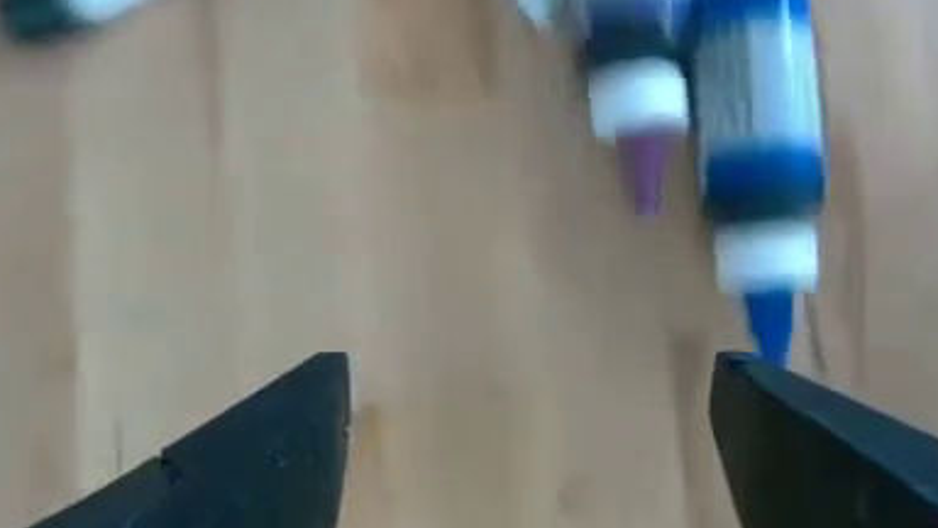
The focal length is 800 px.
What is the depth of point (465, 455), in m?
0.24
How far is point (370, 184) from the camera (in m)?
0.25
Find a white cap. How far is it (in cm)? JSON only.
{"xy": [768, 250], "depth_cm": 22.3}
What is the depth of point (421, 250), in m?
0.25
